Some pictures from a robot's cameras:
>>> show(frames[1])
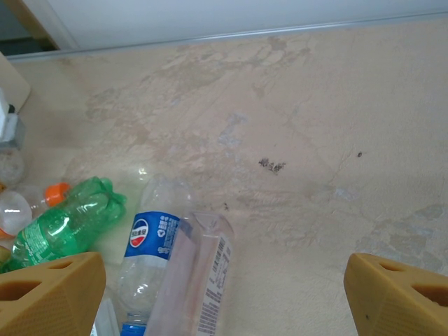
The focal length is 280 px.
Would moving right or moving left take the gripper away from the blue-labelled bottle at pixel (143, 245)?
Right.

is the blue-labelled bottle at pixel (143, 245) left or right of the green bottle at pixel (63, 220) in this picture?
Right.

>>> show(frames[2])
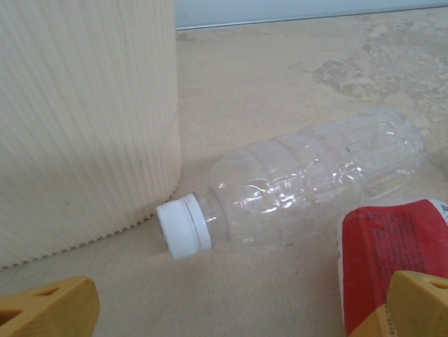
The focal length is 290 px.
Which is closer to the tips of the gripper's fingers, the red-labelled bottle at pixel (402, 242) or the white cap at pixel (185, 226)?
The white cap.

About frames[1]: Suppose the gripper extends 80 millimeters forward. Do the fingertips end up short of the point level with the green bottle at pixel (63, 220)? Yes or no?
Yes.

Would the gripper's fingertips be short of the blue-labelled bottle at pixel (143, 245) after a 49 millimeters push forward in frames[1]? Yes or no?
Yes.

